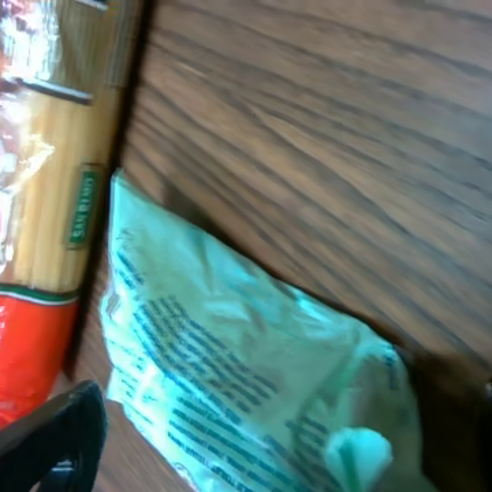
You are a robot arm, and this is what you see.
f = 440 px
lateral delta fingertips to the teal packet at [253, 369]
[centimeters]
left 0.8
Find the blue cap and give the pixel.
not in view
